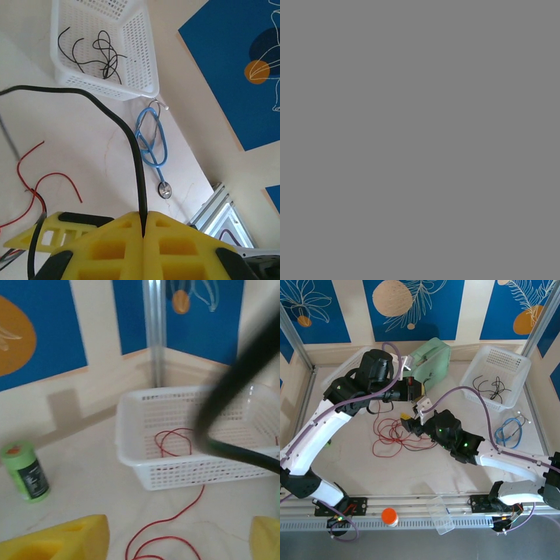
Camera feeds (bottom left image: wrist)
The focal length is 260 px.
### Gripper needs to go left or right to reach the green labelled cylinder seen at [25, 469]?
Left

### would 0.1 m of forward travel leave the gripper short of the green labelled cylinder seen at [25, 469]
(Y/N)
Y

